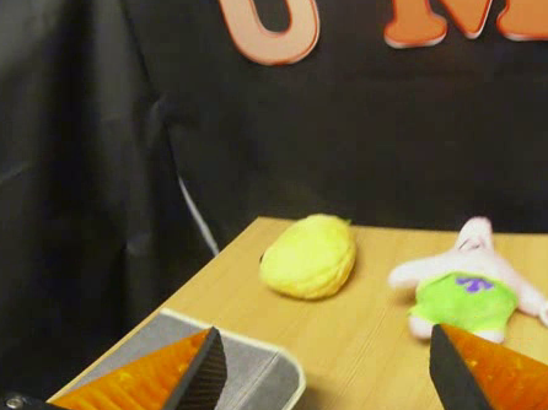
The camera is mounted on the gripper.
Between the pink-and-green plush toy and the image centre, which has the larger pixel x-coordinate, the centre or the object?
the object

Should a rope on the pink-and-green plush toy be pulled rightwards to centre it in the frame?
no

